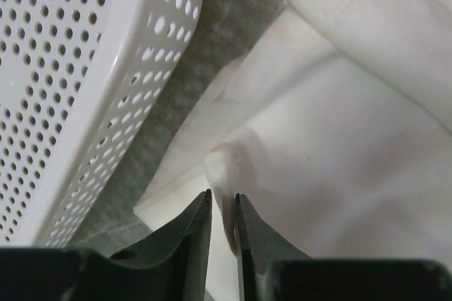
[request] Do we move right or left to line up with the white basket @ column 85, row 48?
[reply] left
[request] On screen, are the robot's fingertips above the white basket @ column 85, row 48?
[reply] no
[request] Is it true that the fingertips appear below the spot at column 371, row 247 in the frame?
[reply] no
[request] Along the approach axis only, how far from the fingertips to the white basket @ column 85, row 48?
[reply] approximately 8.9 cm
